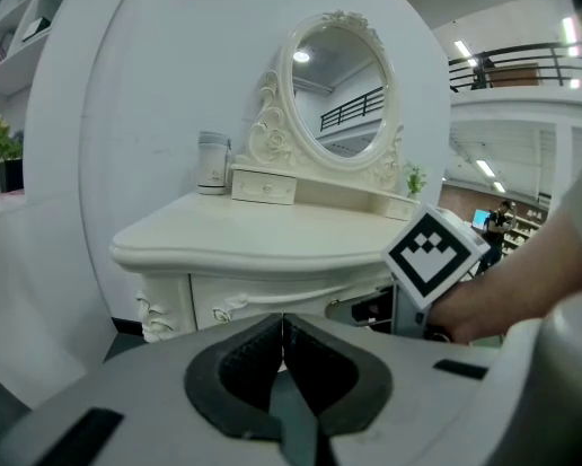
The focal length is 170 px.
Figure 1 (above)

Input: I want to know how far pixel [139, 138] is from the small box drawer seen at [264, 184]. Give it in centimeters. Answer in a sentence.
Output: The direct distance between pixel [139, 138] and the small box drawer seen at [264, 184] works out to 46.5 centimetres.
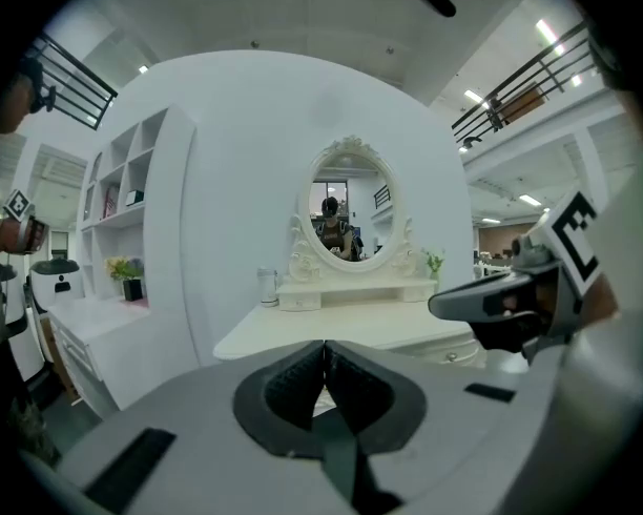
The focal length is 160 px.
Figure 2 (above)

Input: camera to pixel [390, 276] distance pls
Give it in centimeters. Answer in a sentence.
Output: In camera coordinates, pixel [390, 276] has a depth of 76.2 centimetres.
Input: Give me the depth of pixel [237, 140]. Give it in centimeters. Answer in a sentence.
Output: Seen from the camera, pixel [237, 140] lies at a depth of 73.1 centimetres.
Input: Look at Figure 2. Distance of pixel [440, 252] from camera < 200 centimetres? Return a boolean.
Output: true
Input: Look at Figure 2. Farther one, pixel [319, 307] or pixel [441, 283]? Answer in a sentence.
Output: Of pixel [319, 307] and pixel [441, 283], the camera is farther from pixel [441, 283].
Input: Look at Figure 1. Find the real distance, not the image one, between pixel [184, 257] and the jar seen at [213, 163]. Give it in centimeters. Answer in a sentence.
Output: Pixel [184, 257] and the jar seen at [213, 163] are 37.2 centimetres apart.
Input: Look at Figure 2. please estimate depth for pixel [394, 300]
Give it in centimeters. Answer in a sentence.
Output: Along the camera's viewing axis, pixel [394, 300] is 71.9 centimetres out.
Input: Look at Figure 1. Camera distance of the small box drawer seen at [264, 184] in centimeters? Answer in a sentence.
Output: The range from the camera to the small box drawer seen at [264, 184] is 42.4 centimetres.
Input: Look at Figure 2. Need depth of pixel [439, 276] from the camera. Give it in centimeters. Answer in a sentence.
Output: From where the picture was taken, pixel [439, 276] is about 80.3 centimetres away.
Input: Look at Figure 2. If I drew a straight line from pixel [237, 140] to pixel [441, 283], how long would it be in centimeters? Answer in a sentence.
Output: The direct distance between pixel [237, 140] and pixel [441, 283] works out to 146.9 centimetres.
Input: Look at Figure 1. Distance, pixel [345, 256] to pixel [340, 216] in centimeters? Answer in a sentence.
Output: distance from pixel [345, 256] to pixel [340, 216] is roughly 28.1 centimetres
